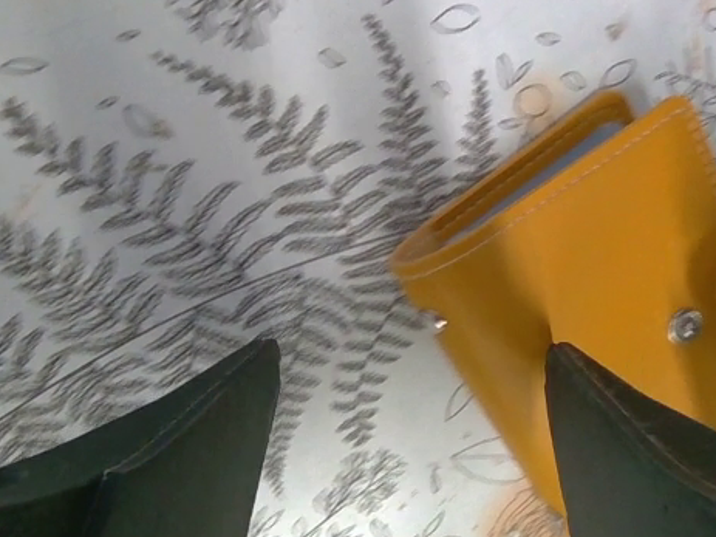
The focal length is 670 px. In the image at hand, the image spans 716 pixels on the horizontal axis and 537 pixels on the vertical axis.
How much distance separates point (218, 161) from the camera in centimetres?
14.1

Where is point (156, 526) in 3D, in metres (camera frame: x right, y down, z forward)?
(-0.025, 0.033, 0.086)

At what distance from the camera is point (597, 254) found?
147 millimetres

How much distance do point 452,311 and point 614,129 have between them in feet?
0.197

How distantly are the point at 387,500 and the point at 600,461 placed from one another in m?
0.082

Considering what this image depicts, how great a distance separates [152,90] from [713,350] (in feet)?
0.469

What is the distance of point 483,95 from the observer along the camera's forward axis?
0.498 ft

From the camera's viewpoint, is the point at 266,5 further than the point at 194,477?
Yes

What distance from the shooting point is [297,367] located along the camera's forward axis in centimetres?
15.7

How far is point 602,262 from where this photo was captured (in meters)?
0.148

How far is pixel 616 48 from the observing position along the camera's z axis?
15.8cm

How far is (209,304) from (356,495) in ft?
0.208

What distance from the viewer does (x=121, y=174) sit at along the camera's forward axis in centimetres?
13.7

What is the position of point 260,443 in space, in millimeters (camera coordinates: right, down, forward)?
(-20, 36, 140)

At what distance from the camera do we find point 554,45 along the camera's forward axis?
0.153 metres

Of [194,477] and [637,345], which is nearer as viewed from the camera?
[194,477]

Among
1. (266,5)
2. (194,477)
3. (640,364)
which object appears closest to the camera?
(194,477)

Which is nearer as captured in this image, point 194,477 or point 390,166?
point 194,477

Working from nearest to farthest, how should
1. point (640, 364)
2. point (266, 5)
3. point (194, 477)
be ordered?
1. point (194, 477)
2. point (266, 5)
3. point (640, 364)

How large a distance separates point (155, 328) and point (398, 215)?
5.9 cm

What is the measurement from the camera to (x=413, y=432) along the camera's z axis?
170 mm

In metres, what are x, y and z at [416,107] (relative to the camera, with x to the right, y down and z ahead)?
(0.013, -0.036, 0.149)

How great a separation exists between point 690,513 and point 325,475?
110 mm
